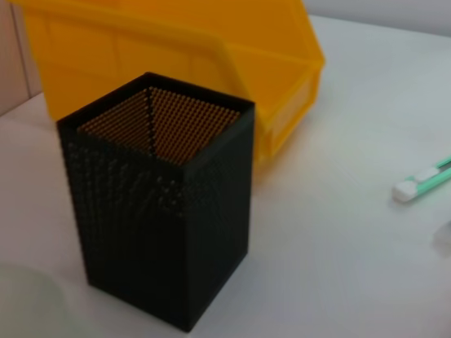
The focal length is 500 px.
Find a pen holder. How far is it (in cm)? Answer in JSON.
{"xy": [163, 223], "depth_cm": 23.1}
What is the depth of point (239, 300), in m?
0.288
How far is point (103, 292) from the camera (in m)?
0.286
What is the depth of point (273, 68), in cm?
45.0
